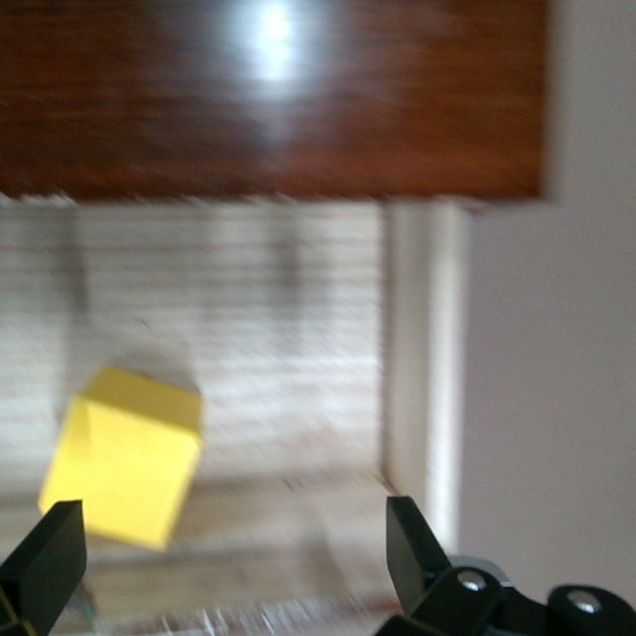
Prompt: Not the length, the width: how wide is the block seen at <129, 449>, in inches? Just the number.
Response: 2.0

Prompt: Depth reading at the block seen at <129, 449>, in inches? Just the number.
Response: 7.7

